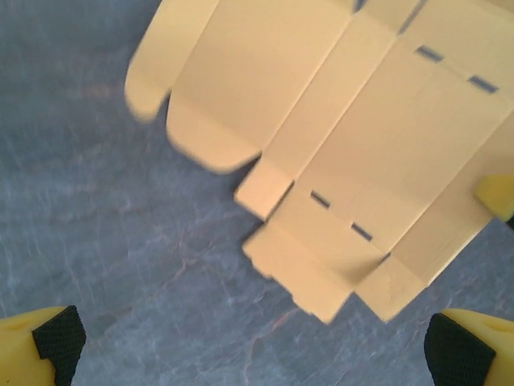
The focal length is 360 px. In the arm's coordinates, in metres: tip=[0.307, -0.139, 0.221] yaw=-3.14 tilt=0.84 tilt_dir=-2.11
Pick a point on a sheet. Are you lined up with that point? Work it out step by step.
Sheet: at (355, 109)
Spot straight below the gripper: (119, 296)
Gap right in the picture: about 0.154 m
Gap up in the picture: about 0.145 m
Picture right, in the arm's axes = (cos(yaw), sin(yaw)) = (cos(-3.14), sin(-3.14)) = (-1.000, -0.002)
Picture up, in the arm's axes = (-sin(yaw), cos(yaw)) = (0.002, -1.000)
Move = gap right * picture right + gap up * picture up = 0.154 * (-1.000, -0.002) + 0.145 * (0.002, -1.000) = (-0.154, -0.145) m
New position = tip + move = (0.307, -0.139) + (-0.154, -0.145) = (0.153, -0.284) m
Length of the move = sqrt((-0.154)^2 + (-0.145)^2) = 0.212 m
Lined up (within 0.02 m)? 0.212 >= 0.02, so no
